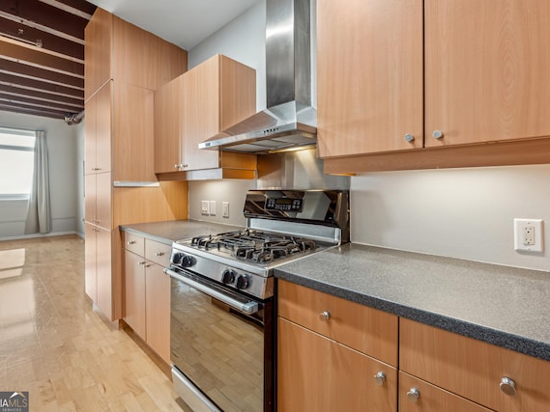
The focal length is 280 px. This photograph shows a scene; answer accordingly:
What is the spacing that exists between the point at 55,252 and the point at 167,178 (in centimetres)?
441

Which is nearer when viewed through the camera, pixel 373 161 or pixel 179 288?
pixel 373 161

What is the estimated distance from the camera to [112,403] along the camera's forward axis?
5.36 feet

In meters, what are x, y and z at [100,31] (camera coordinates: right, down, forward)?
(-1.54, -1.54, 2.49)

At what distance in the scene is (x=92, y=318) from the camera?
2703 mm

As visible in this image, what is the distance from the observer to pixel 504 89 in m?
0.86

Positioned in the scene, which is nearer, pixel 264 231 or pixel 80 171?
pixel 264 231

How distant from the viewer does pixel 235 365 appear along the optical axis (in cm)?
128

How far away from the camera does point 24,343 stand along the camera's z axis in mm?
2277

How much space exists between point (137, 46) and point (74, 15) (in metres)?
1.07

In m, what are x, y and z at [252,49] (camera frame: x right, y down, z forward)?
(-0.17, -1.21, 2.19)

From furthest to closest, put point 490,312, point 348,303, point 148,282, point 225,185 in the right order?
point 225,185 → point 148,282 → point 348,303 → point 490,312

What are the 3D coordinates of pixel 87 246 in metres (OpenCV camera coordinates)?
(-1.96, 0.42, 2.96)

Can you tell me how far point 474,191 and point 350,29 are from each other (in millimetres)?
869

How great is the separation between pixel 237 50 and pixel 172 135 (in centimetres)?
88

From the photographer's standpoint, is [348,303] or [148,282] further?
[148,282]

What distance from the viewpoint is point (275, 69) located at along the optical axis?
181 cm

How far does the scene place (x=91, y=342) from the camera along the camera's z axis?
7.55ft

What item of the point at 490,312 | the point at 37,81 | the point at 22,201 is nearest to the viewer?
the point at 490,312

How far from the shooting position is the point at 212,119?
76.7 inches

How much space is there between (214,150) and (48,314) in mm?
2503

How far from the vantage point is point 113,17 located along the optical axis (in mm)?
2308

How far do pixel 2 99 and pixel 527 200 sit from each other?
25.6 feet
